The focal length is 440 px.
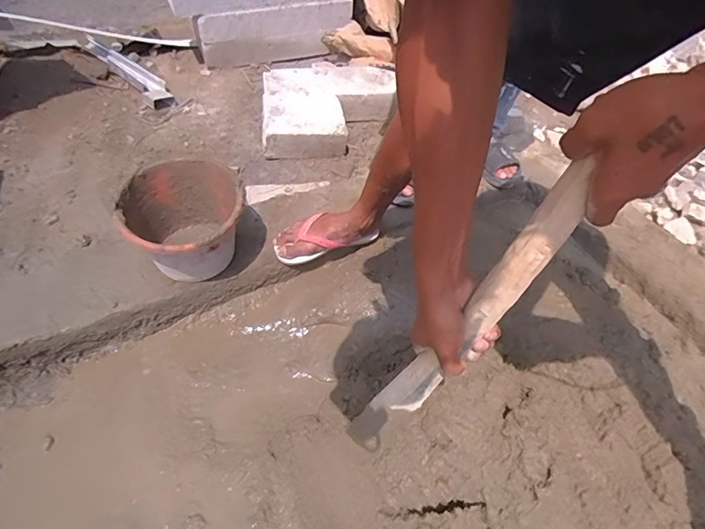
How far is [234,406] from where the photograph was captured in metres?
0.833

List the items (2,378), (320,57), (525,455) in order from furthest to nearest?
(320,57) > (2,378) > (525,455)

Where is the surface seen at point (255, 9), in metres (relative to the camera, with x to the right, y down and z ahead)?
(-0.338, -0.892, 1.533)

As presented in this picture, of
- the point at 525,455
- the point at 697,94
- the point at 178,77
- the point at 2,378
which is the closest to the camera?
the point at 697,94

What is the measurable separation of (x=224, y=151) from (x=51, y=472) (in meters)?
0.893

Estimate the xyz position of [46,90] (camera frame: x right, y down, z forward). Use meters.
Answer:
(-0.924, -0.525, 1.325)

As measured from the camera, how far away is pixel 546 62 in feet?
1.606

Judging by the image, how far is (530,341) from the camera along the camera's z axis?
812 millimetres

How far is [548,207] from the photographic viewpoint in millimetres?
373

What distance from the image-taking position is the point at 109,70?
1478 millimetres

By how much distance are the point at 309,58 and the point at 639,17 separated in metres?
1.457

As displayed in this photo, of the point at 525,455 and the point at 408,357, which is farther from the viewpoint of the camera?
the point at 408,357

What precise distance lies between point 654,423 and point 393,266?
21.18 inches

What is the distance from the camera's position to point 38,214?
1062 mm

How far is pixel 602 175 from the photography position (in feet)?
1.043

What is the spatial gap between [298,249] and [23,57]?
3.938 ft

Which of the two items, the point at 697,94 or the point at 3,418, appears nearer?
the point at 697,94

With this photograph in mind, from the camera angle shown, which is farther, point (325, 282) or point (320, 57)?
point (320, 57)

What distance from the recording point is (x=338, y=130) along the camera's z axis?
1271mm

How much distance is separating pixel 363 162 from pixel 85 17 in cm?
126.2

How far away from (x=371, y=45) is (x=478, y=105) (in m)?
1.386

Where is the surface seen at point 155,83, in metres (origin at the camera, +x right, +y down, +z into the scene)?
(-0.672, -0.616, 1.492)

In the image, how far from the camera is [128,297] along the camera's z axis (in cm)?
83.8
